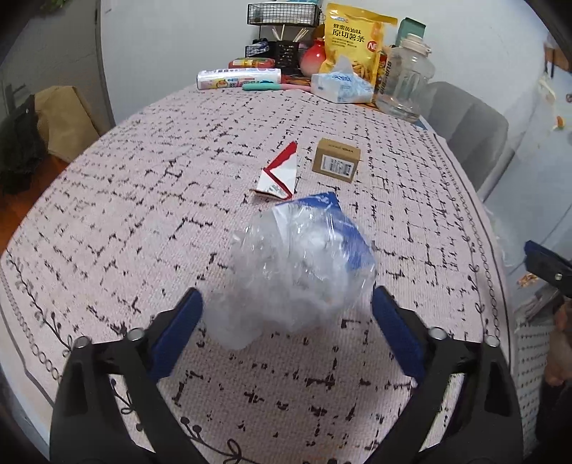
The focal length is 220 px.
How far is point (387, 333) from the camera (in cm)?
8.8
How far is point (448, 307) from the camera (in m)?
0.142
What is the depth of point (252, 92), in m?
0.421
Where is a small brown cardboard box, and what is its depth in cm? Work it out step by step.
Location: (336, 160)
Endpoints: (315, 153), (357, 166)
Size in pixels = sqrt((357 - 315)**2 + (166 - 153)**2) = 44 px
Physical size ~ 4.5 cm
Depth = focal length * physical size / size in pixels = 220 * 4.5 / 44 = 22.5 cm
